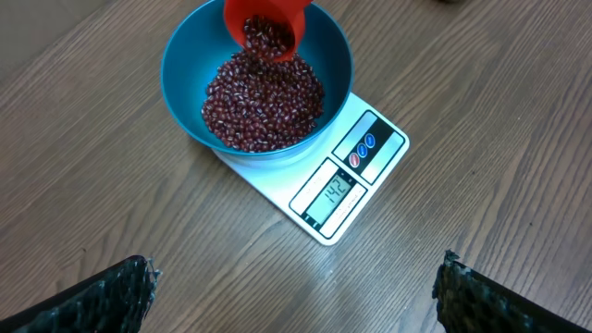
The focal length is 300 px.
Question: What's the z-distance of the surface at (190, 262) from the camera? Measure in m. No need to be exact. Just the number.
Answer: 0.31

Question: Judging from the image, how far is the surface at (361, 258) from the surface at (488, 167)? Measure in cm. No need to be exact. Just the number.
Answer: 18

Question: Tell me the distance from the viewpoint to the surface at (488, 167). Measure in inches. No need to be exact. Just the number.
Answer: 13

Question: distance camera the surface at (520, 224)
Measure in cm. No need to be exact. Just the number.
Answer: 32

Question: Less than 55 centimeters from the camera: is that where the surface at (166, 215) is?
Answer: yes

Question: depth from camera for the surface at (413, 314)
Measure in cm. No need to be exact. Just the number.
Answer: 29

